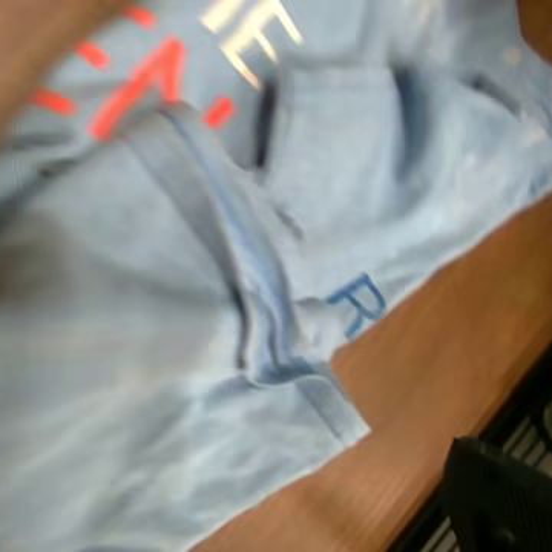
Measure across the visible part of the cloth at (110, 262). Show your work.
True size ~ 20.9 cm
Edge pixels: (10, 130), (281, 485)
Apparent size = sqrt((281 - 10)**2 + (485 - 130)**2) = 447 px
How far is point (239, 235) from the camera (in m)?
0.203
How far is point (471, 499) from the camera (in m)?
0.086
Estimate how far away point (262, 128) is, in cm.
22.7
